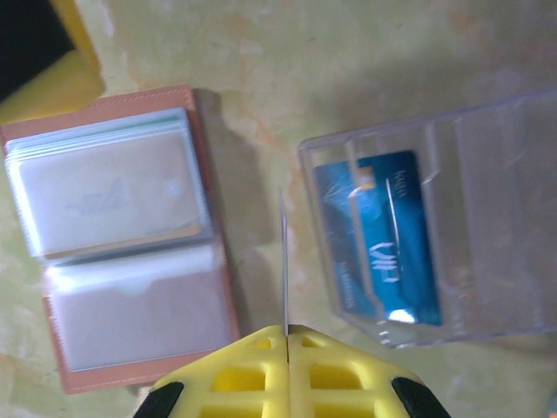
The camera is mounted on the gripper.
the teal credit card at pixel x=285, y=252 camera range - 19.9 centimeters
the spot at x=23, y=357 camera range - 20.4 centimeters
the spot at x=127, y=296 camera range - 18.6 centimeters
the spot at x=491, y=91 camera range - 18.8 centimeters
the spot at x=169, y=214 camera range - 17.8 centimeters
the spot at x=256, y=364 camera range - 7.0 centimeters
